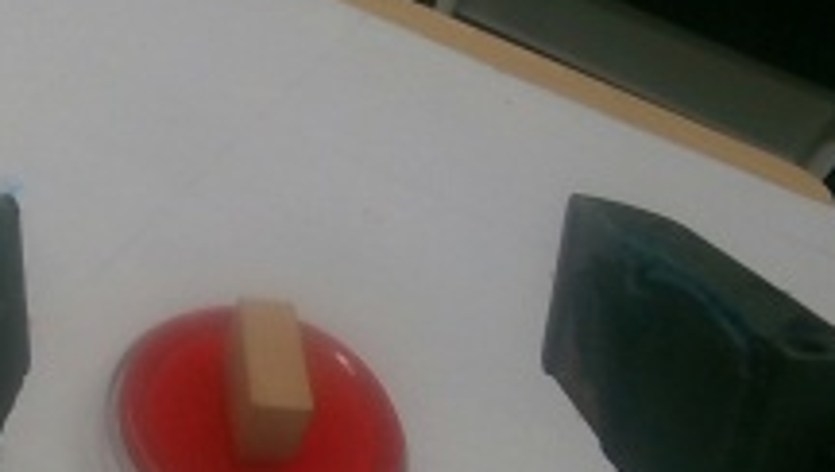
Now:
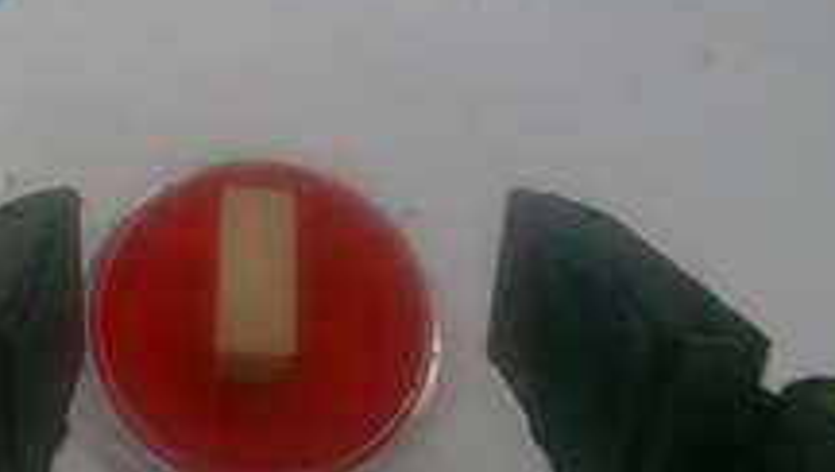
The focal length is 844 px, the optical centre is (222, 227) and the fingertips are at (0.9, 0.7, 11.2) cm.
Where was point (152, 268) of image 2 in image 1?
[168, 375]
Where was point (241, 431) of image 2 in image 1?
out of view
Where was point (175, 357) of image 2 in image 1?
[199, 439]
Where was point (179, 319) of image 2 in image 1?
[196, 412]
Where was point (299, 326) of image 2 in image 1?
[313, 397]
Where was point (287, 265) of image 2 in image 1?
[299, 346]
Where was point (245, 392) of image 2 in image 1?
[263, 468]
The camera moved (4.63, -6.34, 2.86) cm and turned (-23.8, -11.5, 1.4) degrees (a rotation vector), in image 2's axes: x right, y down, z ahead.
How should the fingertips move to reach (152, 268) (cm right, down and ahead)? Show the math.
In image 1: (168, 375)
Lens distortion: small
With the camera's turn undone = (168, 375) rotated by (23.8, 11.5, -1.4) degrees = (340, 17)
Disparity in y = 17 - 268 = -251 px
Pixels from centre = 17 - 227 = -210 px
Depth = (focal length * move down - pixels from centre * move ahead) / disparity = (844 * (-6.34) - (-210) * 2.86) / (-251) = (-5350.96 - (-600.6)) / (-251) = -4750.36 / (-251) = 18.9 cm
Right of the camera = (x - centre x) * depth / focal length = (152 - 222) * 18.9 / 844 = -1.6 cm
Down from the camera = (y - centre y) * depth / focal length = (268 - 227) * 18.9 / 844 = 0.9 cm
From the fingertips = (right, down, depth) - fingertips = (-1.6, 0.9, 18.9) - (0.9, 0.7, 11.2) = (-2.5, 0.2, 7.7) cm
Between the fingers? no
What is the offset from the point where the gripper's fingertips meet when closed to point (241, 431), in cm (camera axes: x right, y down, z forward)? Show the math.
In image 1: out of view, so can't triangulate
Depth: about 17.3 cm
Right of the camera = (x - centre x) * depth / focal length = (241 - 222) * 17.3 / 844 = 0.4 cm
Down from the camera = (y - centre y) * depth / focal length = (431 - 227) * 17.3 / 844 = 4.2 cm
From the fingertips = (right, down, depth) - fingertips = (0.4, 4.2, 17.3) - (0.9, 0.7, 11.2) = (-0.5, 3.5, 6.1) cm
Between the fingers? no
